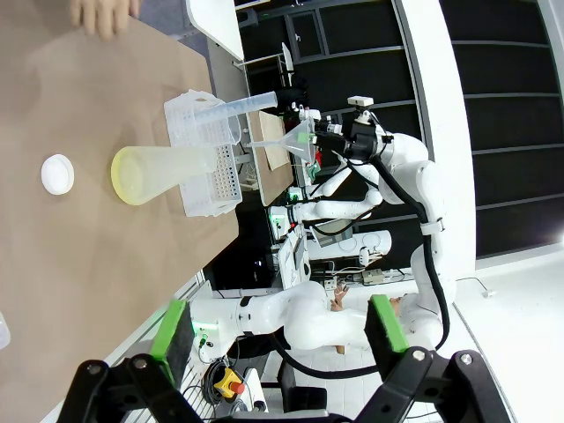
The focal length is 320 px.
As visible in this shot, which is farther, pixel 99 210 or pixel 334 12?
pixel 334 12

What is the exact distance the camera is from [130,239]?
50.2cm

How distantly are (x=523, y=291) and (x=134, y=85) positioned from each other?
489.4 centimetres

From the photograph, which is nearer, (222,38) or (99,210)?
(99,210)

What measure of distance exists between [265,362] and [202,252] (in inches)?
123.29

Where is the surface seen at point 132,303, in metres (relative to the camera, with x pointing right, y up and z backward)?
(-0.246, -0.142, -0.476)

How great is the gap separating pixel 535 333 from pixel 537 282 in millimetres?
1277

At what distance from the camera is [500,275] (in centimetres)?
407.4

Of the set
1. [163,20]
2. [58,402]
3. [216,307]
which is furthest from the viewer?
[163,20]

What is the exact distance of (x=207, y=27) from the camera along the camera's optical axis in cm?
96.5

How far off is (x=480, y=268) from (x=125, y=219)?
5371 mm

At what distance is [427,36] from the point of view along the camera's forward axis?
377.9 cm

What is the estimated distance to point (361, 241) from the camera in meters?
3.01

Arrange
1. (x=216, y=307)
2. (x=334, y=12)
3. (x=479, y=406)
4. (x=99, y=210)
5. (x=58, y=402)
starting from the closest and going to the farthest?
(x=479, y=406)
(x=58, y=402)
(x=99, y=210)
(x=216, y=307)
(x=334, y=12)

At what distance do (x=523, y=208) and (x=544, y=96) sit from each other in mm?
1922

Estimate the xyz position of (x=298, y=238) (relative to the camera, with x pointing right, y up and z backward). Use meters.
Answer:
(0.130, -0.157, -2.419)

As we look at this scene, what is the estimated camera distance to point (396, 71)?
4.21 metres

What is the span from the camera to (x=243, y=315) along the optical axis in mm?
849

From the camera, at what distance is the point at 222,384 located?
90.1cm

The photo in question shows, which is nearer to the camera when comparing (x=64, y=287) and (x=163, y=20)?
(x=64, y=287)

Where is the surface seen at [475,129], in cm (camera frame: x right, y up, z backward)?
(291.2, 131.6, -404.1)

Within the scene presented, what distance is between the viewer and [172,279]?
610 mm

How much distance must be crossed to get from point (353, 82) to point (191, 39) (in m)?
2.53
